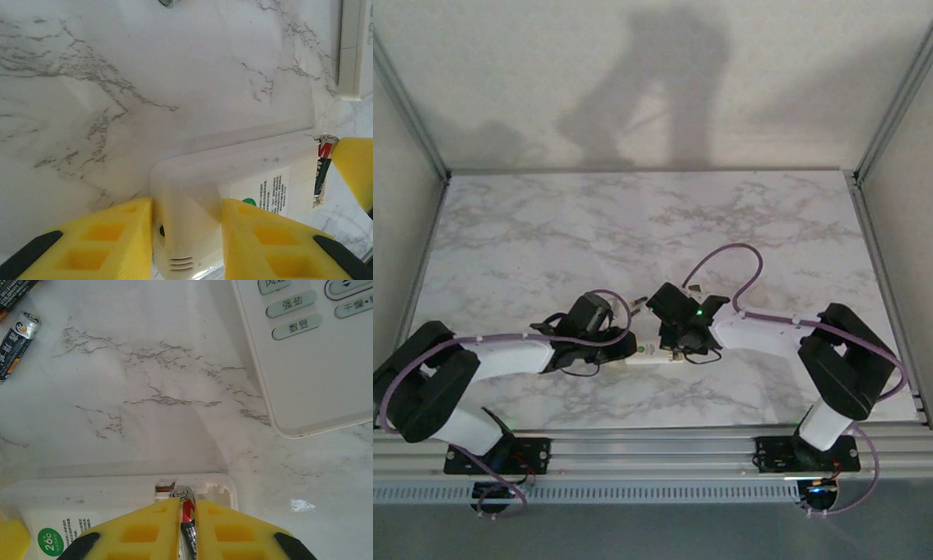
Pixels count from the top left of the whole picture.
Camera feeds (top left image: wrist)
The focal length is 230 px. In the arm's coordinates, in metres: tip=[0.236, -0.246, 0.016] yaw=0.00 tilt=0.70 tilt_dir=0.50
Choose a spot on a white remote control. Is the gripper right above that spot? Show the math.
White remote control: at (244, 176)
Where the gripper would land: (188, 210)
Gap right in the image: about 0.022 m
Gap up in the image: about 0.013 m
Image right, in the arm's axes = (cos(yaw), sin(yaw)) = (cos(0.00), sin(0.00)) = (1.000, 0.000)
Image up, in the arm's axes = (-sin(yaw), cos(yaw)) = (0.000, 1.000)
Move = gap right * image right + gap up * image up = 0.022 * (1.000, 0.000) + 0.013 * (0.000, 1.000) = (0.022, 0.013) m
Goal = tip + move = (0.236, -0.246) + (0.022, 0.013) = (0.258, -0.233) m
Distance to move = sqrt(0.022^2 + 0.013^2) = 0.026 m
Lined up (within 0.02 m)? 0.026 >= 0.02, so no
